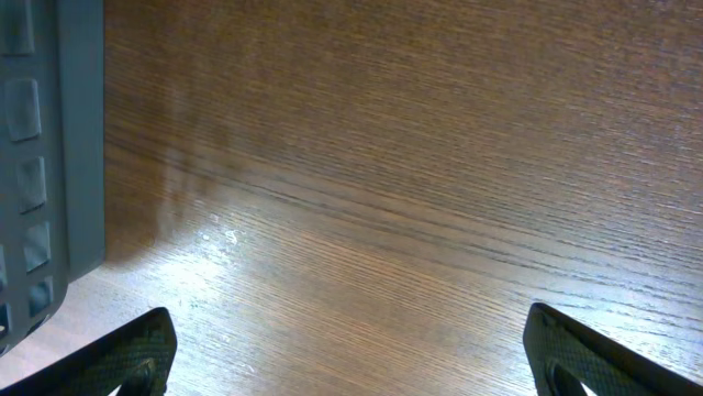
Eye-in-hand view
* **finger-to-grey basket at (x=52, y=166) gap (cm):** 17.5
